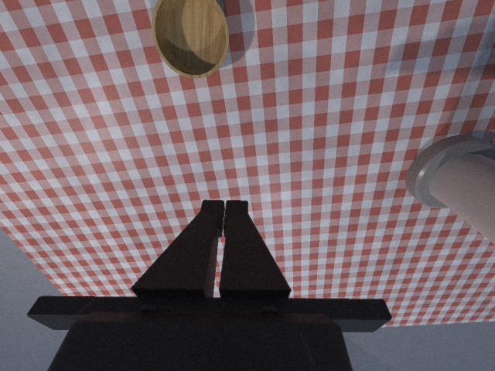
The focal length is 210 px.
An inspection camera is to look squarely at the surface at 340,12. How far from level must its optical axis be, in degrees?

90

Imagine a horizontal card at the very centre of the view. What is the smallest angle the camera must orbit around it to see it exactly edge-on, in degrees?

60

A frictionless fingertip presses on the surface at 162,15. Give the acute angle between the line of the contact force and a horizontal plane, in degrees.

6

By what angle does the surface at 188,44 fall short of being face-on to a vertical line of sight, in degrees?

0

